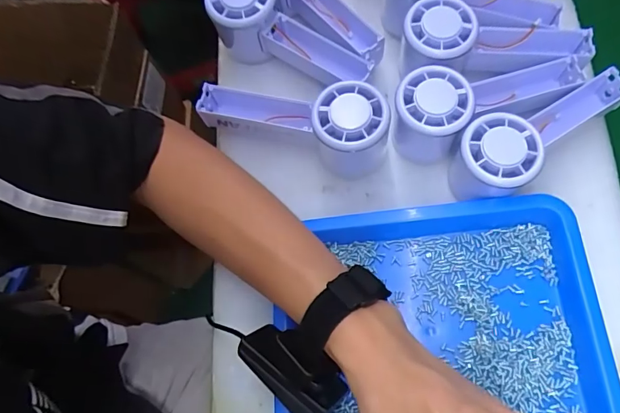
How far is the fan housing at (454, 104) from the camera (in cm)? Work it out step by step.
Edge pixels: (396, 149), (573, 57)
Physical span ≈ 15.9 cm
Span in the image = √((573 - 396)² + (149 - 57)²) = 199 px
Focal length ≈ 440 px
Distance from the camera = focal length · physical span / span in the image = 440 · 15.9 / 199 = 35.2 cm
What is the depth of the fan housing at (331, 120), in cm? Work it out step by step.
Edge pixels: (204, 85), (386, 155)
Physical span ≈ 15.7 cm
Span in the image = √((386 - 204)² + (155 - 85)²) = 195 px
Distance from the camera = focal length · physical span / span in the image = 440 · 15.7 / 195 = 35.4 cm
